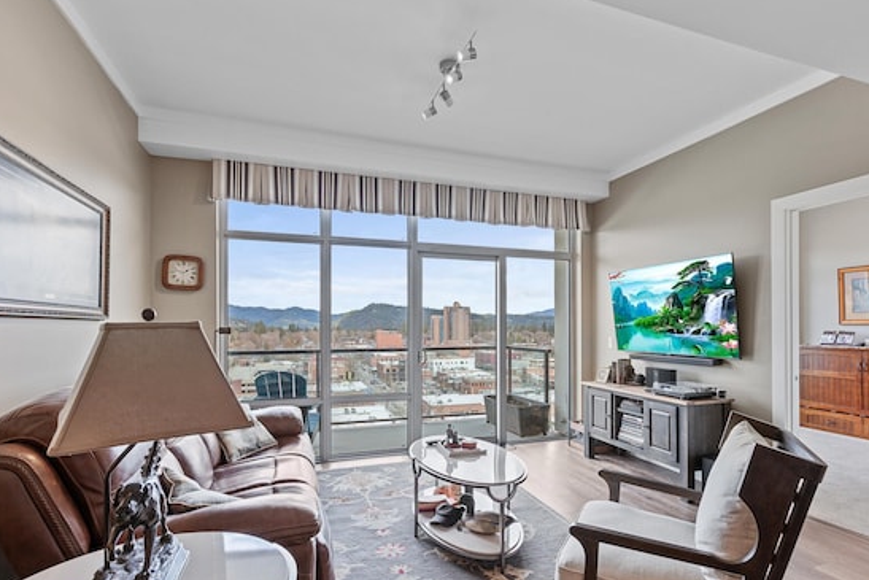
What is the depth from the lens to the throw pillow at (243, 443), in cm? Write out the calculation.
Opposite edges: (224, 456), (273, 436)
Physical size across the line of sight ~ 33.7 cm
Size in the image = sqrt((273 - 224)**2 + (456 - 436)**2) = 53 px
Focal length ~ 460 px
Distance from the camera = focal length * physical size / size in the image = 460 * 33.7 / 53 = 292.5 cm
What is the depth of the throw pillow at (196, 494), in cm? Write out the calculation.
Opposite edges: (163, 467), (235, 501)
Physical size across the line of sight ~ 29.4 cm
Size in the image = sqrt((235 - 163)**2 + (501 - 467)**2) = 80 px
Distance from the camera = focal length * physical size / size in the image = 460 * 29.4 / 80 = 169.1 cm
